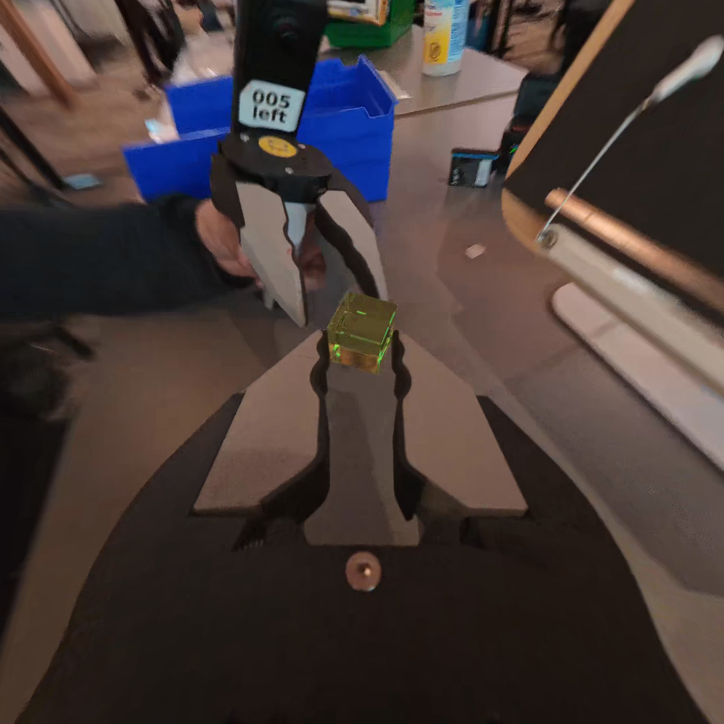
Depth of the point at (660, 195) from the viewer? Use inches. Return JSON.
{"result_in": 5.9}
In this picture, how far from the camera is the point at (525, 549)? Use inches. Return JSON.
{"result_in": 2.2}
The point at (246, 196) — depth? Use inches. Return JSON.
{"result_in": 7.1}
Is the point at (256, 255) less than 4 inches out from the lens? Return JSON.
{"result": false}
How far off is the point at (451, 278) from whoever took this picture? Use inches. Return JSON.
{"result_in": 11.9}
Could you estimate how far the point at (673, 188) is from the camera? Use inches. Return JSON.
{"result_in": 5.8}
Distance between the point at (673, 188) and the point at (660, 195) please
Use inches. Return JSON.
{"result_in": 0.2}
